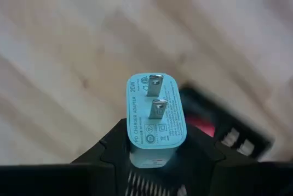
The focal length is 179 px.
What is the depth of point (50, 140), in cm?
23.9
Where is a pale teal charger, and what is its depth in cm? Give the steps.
Position in the image: (155, 117)
Edge pixels: (127, 121), (184, 118)
Size in pixels = sqrt((184 - 127)^2 + (121 - 118)^2) = 57 px
Actual size: about 2.7 cm
Distance from the camera = focal length * actual size / size in pixels = 179 * 2.7 / 57 = 8.5 cm
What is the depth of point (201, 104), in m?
0.219
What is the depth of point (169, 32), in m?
0.200
